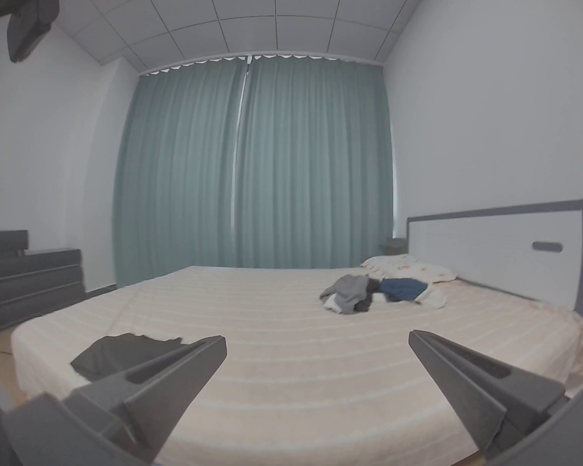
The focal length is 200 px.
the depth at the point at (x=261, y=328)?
2 ft
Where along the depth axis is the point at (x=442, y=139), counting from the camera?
4 ft
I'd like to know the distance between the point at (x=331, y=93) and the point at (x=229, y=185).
5 ft
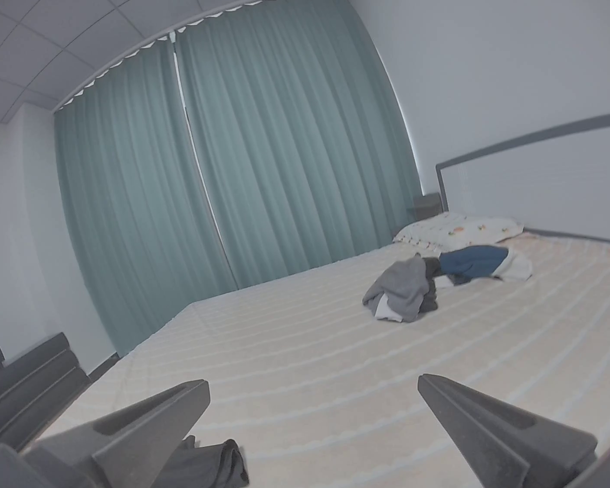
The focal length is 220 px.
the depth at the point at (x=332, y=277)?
4 ft
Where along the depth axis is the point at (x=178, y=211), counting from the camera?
6 ft
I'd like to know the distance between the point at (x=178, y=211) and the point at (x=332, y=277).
4 ft
